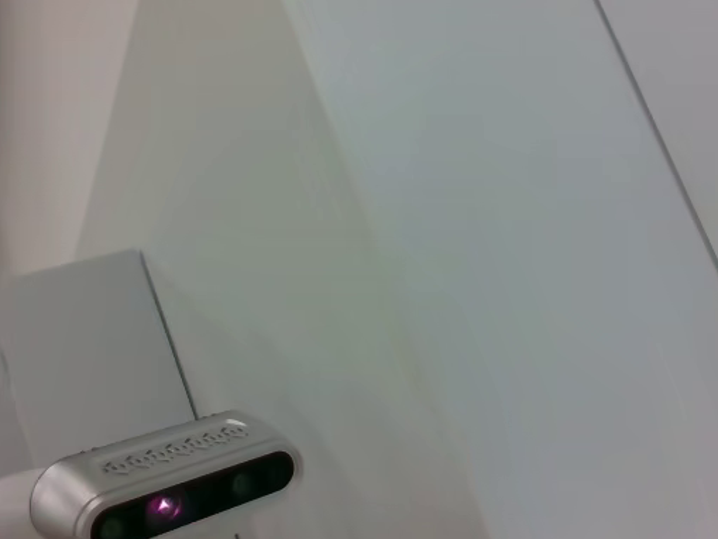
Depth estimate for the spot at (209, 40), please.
around 148.1 cm

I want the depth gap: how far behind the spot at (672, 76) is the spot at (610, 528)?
around 13.9 cm

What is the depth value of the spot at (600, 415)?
around 64.8 cm

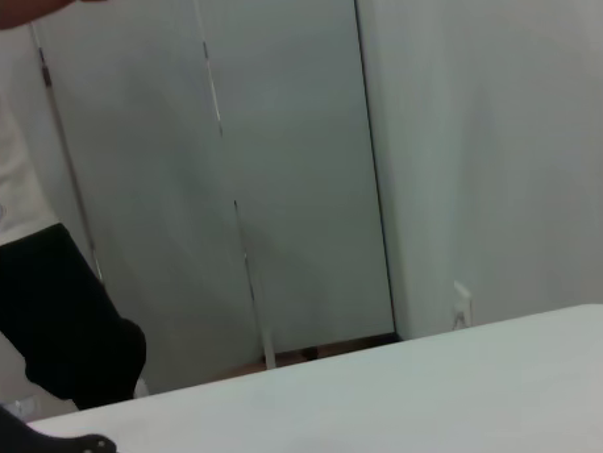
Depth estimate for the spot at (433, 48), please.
around 141.8 cm

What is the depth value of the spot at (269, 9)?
around 184.6 cm

